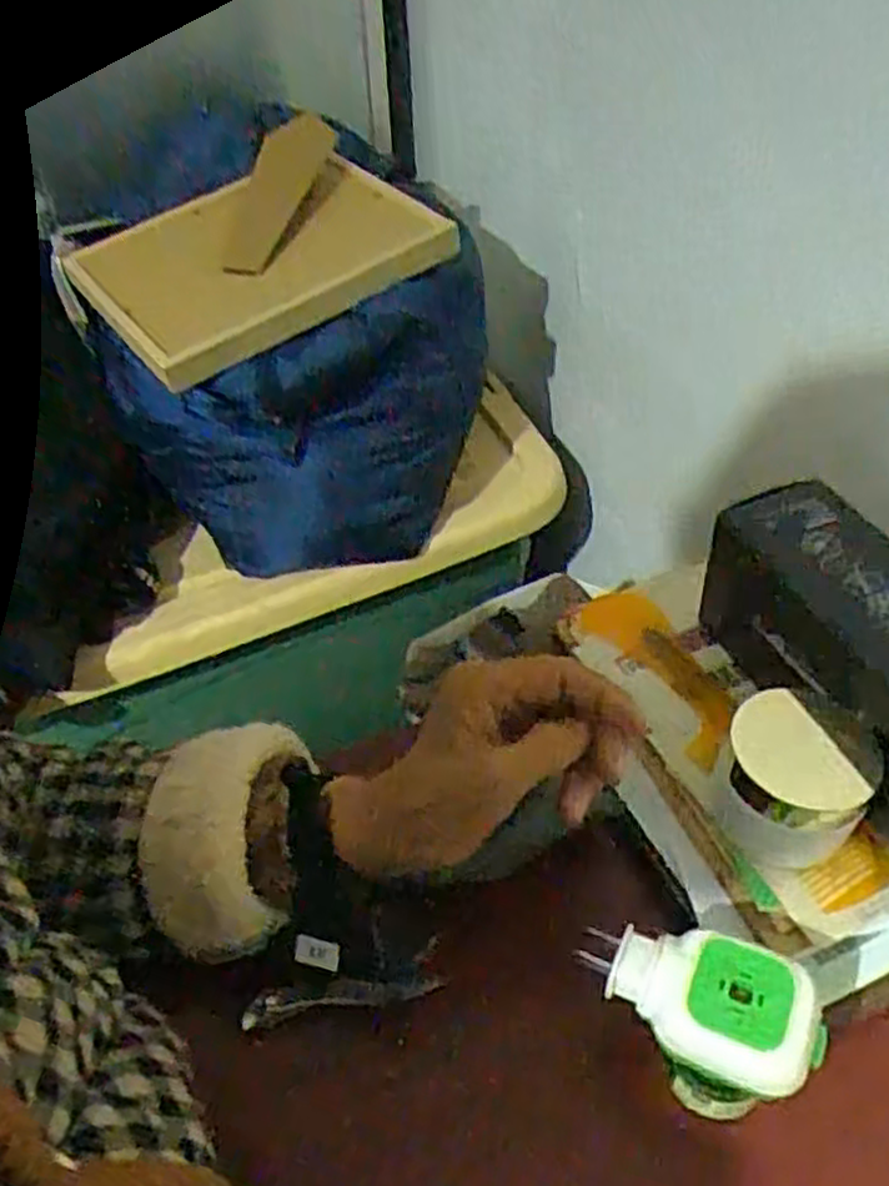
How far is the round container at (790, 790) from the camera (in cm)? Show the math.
Endpoints: (789, 689), (789, 870)
Real span ~ 8.6 cm
Span in the image = 870 - 689 = 181 px
Focal length ~ 900 px
Distance from the camera = focal length * real span / span in the image = 900 * 8.6 / 181 = 42.8 cm
